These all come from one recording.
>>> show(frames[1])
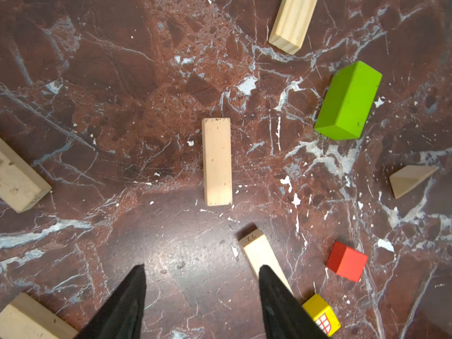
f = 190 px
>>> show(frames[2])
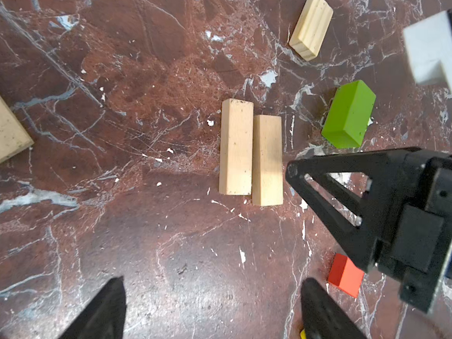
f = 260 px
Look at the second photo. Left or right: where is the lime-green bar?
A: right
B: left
A: right
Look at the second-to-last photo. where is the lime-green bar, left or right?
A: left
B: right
B: right
